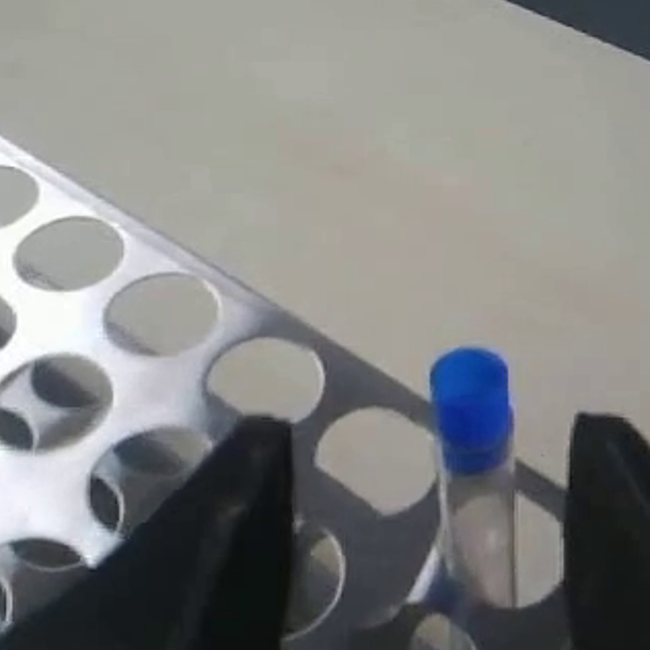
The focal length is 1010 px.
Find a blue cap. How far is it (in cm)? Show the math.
Location: (467, 381)
Edge pixels: (464, 347), (481, 472)
Apparent size = sqrt((481 - 464)^2 + (472 - 347)^2) = 126 px
Real size ≈ 1.8 cm
Distance from the camera = focal length * real size / apparent size = 1010 * 1.8 / 126 = 14.4 cm
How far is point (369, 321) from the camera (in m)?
0.321
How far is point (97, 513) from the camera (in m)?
0.162
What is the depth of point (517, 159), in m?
0.400
